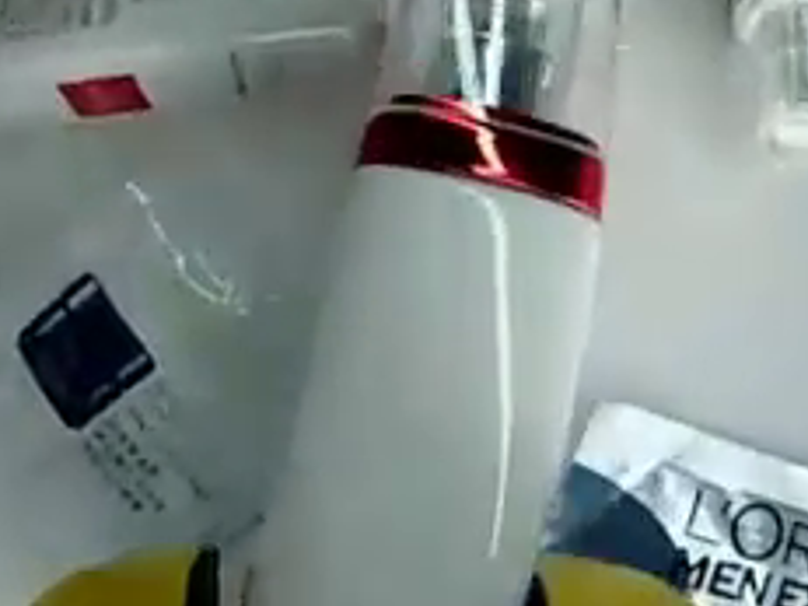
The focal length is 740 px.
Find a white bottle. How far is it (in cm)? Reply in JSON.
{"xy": [397, 558], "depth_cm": 8.6}
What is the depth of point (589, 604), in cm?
8.7
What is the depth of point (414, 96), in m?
0.105
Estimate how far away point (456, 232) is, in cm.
9.7
